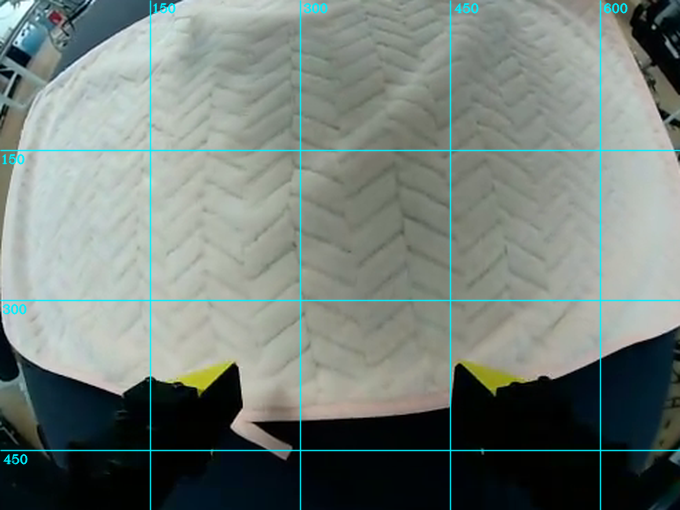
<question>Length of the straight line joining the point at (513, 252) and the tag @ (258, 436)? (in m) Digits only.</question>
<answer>0.16</answer>
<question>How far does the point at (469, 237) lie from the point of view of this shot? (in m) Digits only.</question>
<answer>0.14</answer>
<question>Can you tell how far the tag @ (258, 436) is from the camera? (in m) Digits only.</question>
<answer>0.13</answer>
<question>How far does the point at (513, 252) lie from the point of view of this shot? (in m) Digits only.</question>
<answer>0.14</answer>
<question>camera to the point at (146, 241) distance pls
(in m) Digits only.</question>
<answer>0.15</answer>
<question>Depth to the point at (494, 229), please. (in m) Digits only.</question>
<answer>0.14</answer>
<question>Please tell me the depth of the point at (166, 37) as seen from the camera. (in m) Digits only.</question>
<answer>0.16</answer>
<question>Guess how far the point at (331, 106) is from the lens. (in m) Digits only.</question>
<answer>0.15</answer>
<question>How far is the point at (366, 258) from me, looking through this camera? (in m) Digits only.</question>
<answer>0.14</answer>
